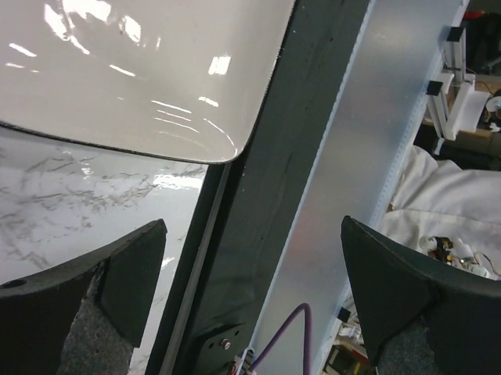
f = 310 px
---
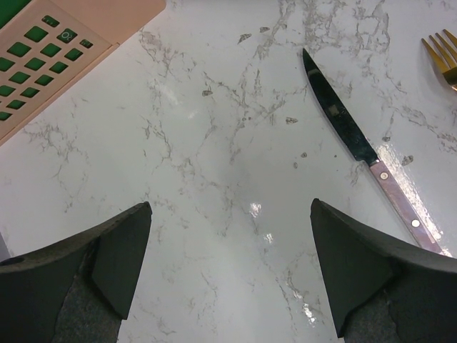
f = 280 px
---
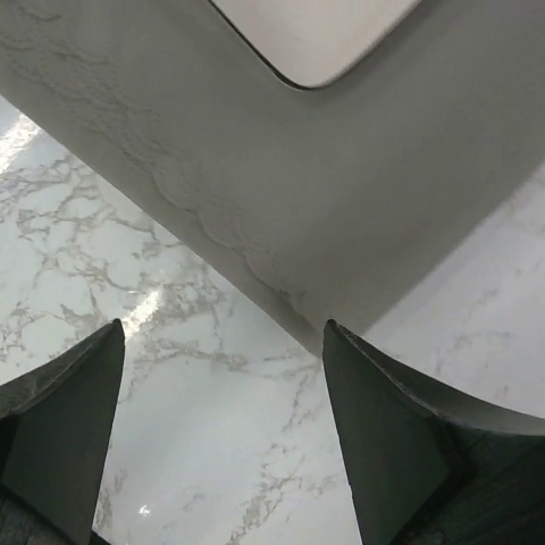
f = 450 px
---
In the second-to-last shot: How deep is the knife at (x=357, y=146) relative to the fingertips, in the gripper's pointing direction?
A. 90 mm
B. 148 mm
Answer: A.
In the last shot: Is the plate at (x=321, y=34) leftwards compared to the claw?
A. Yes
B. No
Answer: B.
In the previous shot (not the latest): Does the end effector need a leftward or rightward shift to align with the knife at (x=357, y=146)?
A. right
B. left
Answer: A.
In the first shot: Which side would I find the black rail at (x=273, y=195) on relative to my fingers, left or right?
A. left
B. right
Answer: B.
